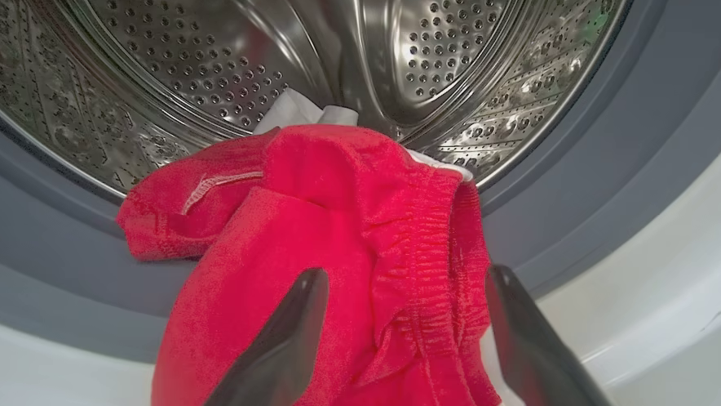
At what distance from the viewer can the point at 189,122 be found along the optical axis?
0.465 meters

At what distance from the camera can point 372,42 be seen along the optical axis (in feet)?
1.426

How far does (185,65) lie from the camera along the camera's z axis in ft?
1.417

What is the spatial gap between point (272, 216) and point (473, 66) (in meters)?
0.365

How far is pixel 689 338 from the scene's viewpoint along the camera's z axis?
0.583 feet

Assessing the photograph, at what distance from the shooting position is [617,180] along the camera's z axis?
0.490 ft

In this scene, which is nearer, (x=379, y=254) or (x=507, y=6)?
(x=379, y=254)

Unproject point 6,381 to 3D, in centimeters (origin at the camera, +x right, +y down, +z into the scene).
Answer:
(-15.2, 7.6, 17.8)

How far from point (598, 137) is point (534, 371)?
0.459 feet

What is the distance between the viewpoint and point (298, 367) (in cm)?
8.3

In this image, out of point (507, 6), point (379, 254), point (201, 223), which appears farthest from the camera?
point (507, 6)

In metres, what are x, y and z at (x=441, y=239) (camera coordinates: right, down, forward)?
(0.031, 0.014, 0.150)

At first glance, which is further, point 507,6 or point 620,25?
point 507,6

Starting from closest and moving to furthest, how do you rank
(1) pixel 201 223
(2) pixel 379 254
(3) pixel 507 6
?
(2) pixel 379 254, (1) pixel 201 223, (3) pixel 507 6

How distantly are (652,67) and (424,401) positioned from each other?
0.157m

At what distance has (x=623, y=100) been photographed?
0.157 metres

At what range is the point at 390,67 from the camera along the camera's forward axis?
45.3cm

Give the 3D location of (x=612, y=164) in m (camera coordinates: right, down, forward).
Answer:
(0.105, -0.016, 0.154)

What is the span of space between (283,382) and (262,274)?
0.090 metres

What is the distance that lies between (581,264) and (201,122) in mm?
429

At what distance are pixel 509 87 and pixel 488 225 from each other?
0.923 feet

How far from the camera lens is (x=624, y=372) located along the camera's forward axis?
19.3cm
